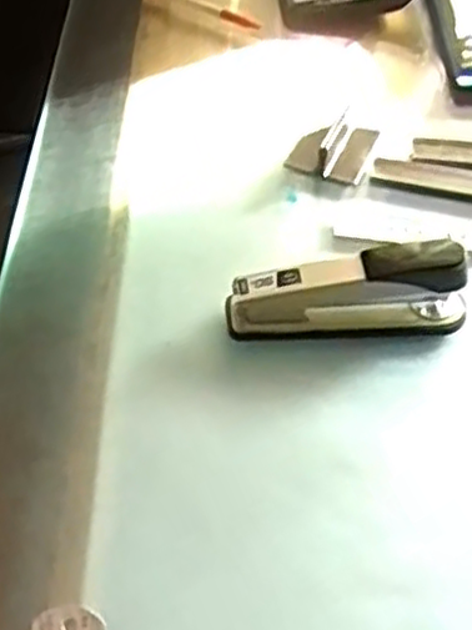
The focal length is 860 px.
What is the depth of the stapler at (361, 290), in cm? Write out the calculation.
Edge pixels: (229, 292), (465, 285)
Real span ≈ 15.1 cm
Apparent span = sqrt((465 - 229)^2 + (292 - 285)^2) = 236 px
Depth = focal length * real span / apparent span = 860 * 15.1 / 236 = 55.0 cm
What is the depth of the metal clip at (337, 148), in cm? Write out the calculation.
Edge pixels: (349, 111), (317, 179)
Real span ≈ 5.8 cm
Apparent span = sqrt((349 - 317)^2 + (179 - 111)^2) = 75 px
Depth = focal length * real span / apparent span = 860 * 5.8 / 75 = 66.5 cm
